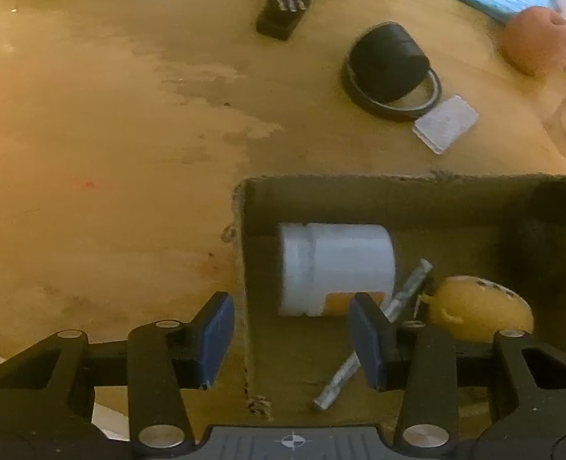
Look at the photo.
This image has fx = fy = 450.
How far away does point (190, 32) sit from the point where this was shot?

About 14.6 inches

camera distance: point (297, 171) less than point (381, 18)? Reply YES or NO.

YES

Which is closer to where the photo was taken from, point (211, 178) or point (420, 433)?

Point (420, 433)

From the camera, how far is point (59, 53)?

About 13.6 inches

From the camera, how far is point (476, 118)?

About 14.2 inches

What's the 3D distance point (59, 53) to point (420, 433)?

About 16.0 inches

